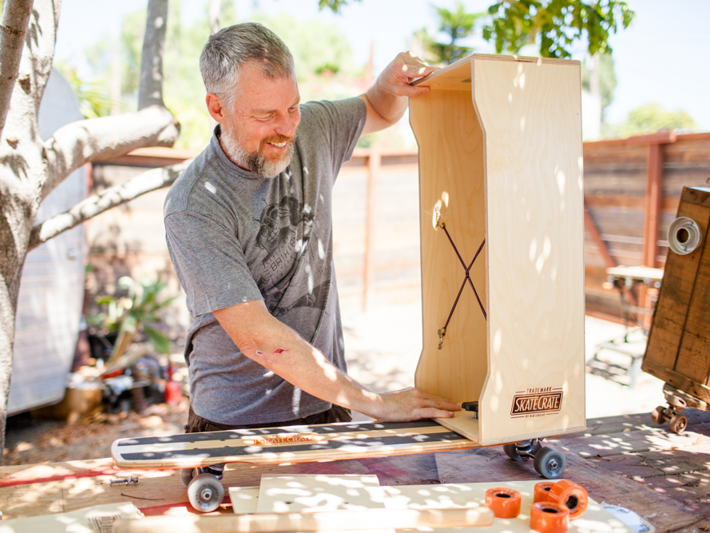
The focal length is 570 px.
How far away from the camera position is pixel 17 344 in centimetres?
472

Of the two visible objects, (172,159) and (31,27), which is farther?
(172,159)

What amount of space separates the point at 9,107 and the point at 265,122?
1.42 metres

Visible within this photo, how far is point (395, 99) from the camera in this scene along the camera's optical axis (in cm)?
238

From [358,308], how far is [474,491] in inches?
295

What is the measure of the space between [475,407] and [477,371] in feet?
1.26

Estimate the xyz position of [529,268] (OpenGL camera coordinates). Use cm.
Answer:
(55, -1, -182)

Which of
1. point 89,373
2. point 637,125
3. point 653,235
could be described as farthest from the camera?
point 637,125

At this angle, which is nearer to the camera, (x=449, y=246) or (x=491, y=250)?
(x=491, y=250)

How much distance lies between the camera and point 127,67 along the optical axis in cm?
4358

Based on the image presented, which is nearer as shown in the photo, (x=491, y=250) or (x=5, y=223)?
(x=491, y=250)

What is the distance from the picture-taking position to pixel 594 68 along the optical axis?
3812 cm

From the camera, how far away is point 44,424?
538 cm

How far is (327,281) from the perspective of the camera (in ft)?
7.29

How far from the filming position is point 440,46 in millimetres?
12385

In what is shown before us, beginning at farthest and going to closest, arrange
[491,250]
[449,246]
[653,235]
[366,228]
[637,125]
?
[637,125], [366,228], [653,235], [449,246], [491,250]

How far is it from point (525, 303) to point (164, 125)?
99.5 inches

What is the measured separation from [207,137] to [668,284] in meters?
14.5

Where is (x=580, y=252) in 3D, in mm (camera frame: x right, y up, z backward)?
(729, 44, -1868)

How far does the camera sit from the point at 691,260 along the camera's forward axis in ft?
7.90

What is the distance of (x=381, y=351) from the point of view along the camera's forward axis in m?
7.64

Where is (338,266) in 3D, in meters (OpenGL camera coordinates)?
(-0.26, 0.00, -8.84)

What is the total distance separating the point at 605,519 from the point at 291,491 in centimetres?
85
